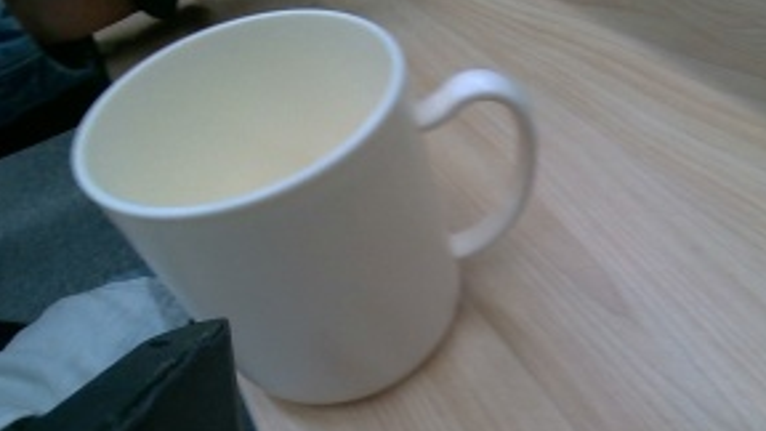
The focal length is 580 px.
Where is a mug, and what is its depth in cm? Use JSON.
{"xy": [277, 200], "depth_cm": 12.5}
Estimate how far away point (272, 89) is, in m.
0.18
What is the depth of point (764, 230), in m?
0.20
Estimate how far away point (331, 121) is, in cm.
18.9
